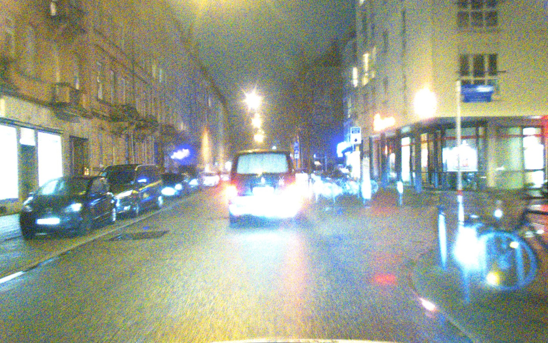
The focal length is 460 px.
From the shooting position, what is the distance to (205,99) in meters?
74.4

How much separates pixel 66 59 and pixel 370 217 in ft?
52.2

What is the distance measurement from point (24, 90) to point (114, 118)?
9718mm

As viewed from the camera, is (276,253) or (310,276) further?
(276,253)

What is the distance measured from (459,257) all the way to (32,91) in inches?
698

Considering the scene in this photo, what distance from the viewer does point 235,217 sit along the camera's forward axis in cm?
1155

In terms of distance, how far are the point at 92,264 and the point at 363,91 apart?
2767cm

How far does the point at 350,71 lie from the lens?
173 ft

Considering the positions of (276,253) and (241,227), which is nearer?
(276,253)

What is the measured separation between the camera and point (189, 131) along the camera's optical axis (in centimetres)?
5781

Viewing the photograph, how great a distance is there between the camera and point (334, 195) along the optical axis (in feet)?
75.5

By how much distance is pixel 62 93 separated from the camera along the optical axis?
64.4ft

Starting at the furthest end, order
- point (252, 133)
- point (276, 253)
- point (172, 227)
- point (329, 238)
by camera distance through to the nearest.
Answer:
1. point (172, 227)
2. point (252, 133)
3. point (329, 238)
4. point (276, 253)

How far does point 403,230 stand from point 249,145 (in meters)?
4.19

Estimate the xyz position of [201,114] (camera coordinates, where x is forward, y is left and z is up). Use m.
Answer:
(68.18, 11.36, 7.64)

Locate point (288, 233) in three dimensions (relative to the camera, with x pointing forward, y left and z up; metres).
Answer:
(10.88, -0.23, -1.46)

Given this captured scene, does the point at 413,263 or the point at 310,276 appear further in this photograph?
the point at 413,263

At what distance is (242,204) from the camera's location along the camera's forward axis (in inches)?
455

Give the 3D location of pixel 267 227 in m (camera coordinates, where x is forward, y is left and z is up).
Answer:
(11.62, 0.27, -1.42)

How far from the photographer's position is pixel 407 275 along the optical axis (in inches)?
263

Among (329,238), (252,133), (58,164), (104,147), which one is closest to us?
(329,238)

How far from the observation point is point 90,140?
945 inches

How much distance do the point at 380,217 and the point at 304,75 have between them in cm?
2986
